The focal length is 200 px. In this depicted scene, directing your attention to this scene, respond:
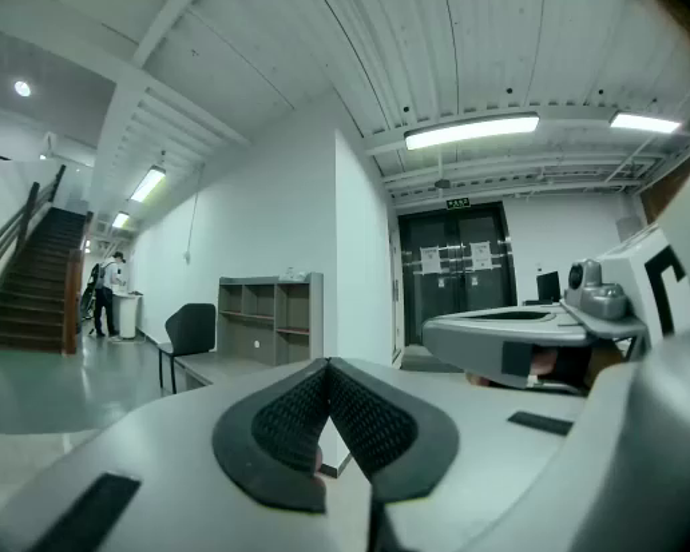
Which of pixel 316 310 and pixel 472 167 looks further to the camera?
pixel 472 167

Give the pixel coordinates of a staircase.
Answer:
[34, 281]

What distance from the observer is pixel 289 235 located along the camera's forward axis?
1.289 m

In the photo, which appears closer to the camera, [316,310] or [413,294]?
[316,310]

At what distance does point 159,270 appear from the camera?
2.299 m

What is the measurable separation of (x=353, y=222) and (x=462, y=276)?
8.659ft

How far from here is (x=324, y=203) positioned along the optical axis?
3.951ft

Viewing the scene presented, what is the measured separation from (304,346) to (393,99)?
2.133 metres

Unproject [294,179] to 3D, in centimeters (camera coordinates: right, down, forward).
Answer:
(-35.3, -69.4, 132.1)

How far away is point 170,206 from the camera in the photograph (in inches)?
92.75

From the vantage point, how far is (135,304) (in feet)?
8.300

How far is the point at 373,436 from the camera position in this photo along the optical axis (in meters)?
0.070

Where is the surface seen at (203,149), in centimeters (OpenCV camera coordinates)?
(-165.3, -150.4, 177.5)

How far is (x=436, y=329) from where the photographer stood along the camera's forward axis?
133 millimetres

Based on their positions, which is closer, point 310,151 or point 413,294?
point 310,151

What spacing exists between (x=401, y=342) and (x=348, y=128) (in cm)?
303.7

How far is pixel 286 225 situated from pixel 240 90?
4.242 feet

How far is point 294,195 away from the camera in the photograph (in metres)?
1.303
